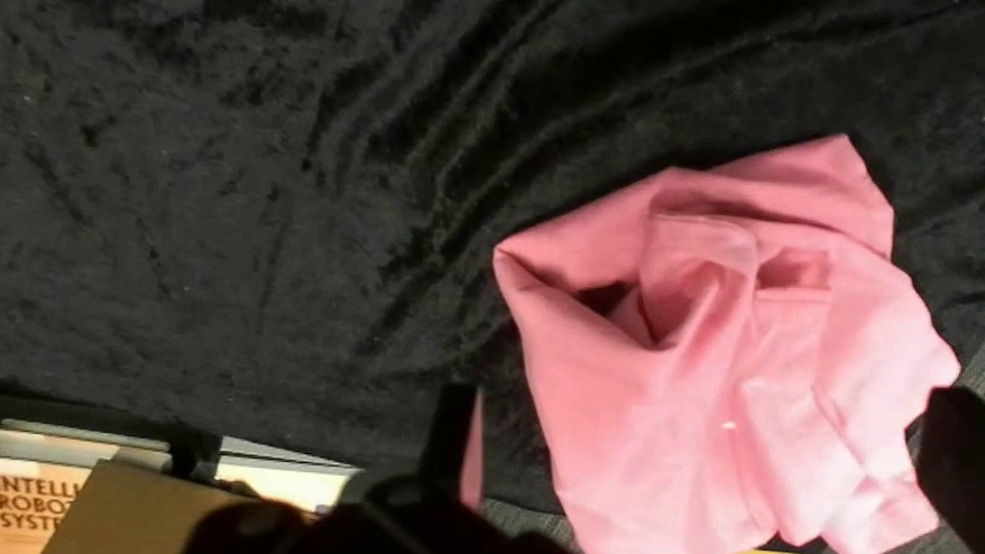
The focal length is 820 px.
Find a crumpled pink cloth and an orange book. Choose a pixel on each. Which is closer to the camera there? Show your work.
Crumpled pink cloth: pixel (729, 375), depth ≈ 31.4 cm
Orange book: pixel (24, 532), depth ≈ 87.7 cm
Compare the depths: 31.4 < 87.7
Closer: crumpled pink cloth
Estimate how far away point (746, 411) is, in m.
0.333
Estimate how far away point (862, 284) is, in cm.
32.3
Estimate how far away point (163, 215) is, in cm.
32.4
